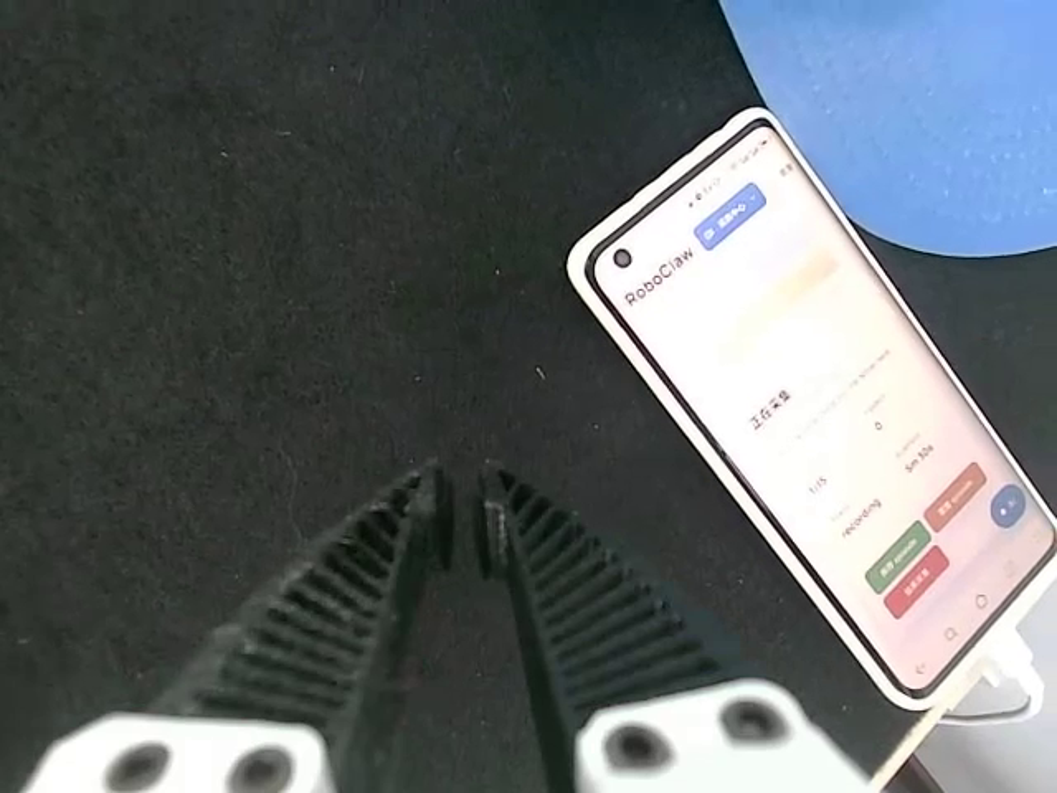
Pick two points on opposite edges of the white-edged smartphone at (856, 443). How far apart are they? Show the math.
Actual size: about 16.5 cm
Endpoints: (657, 180), (1001, 635)
Apparent size = sqrt((1001 - 657)^2 + (635 - 180)^2) = 570 px
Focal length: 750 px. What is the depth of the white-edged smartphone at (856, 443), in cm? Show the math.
Depth = focal length * actual size / apparent size = 750 * 16.5 / 570 = 21.7 cm
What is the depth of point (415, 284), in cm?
18.8
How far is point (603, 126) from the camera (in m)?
0.201
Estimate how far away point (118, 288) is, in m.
0.173
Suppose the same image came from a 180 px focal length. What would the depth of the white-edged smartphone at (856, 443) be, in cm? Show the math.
Depth = focal length * actual size / apparent size = 180 * 16.5 / 570 = 5.2 cm
